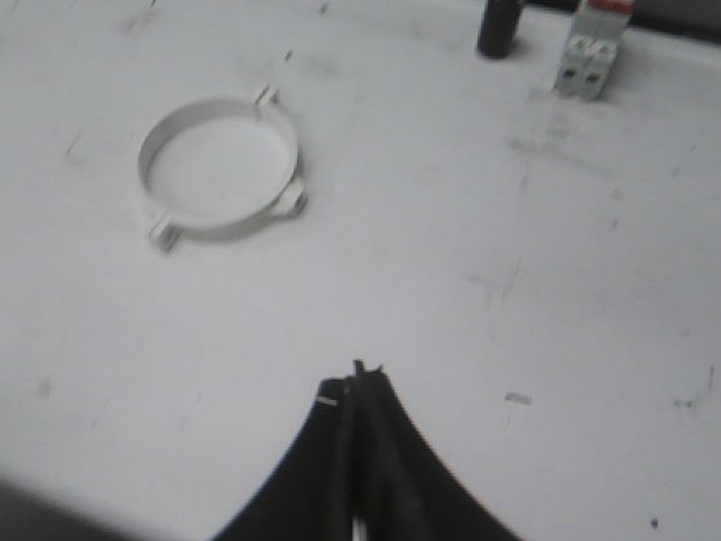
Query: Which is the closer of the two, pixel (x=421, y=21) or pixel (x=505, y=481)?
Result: Pixel (x=505, y=481).
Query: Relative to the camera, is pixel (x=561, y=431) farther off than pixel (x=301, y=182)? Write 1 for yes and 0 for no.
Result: 0
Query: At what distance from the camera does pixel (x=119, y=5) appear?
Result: About 57.8cm.
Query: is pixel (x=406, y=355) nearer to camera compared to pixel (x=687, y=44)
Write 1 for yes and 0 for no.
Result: 1
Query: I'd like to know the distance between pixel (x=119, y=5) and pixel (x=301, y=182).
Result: About 28.1cm.
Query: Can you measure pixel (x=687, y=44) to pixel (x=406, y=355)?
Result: About 38.0cm.
